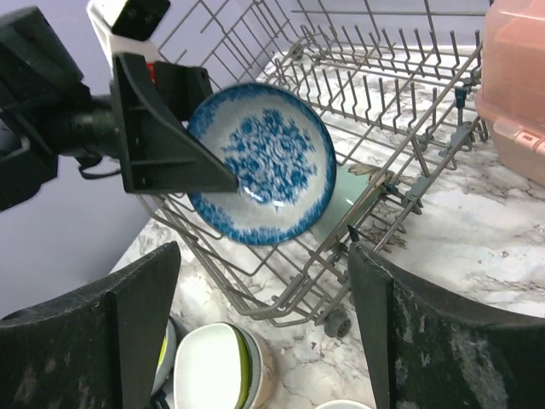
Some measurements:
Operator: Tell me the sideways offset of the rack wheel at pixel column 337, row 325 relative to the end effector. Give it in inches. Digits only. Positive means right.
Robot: 3.1
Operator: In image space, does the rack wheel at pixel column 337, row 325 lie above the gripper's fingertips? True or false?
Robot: false
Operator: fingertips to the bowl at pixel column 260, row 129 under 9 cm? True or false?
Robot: false
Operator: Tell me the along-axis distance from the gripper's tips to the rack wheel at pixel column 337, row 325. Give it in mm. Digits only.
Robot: 64
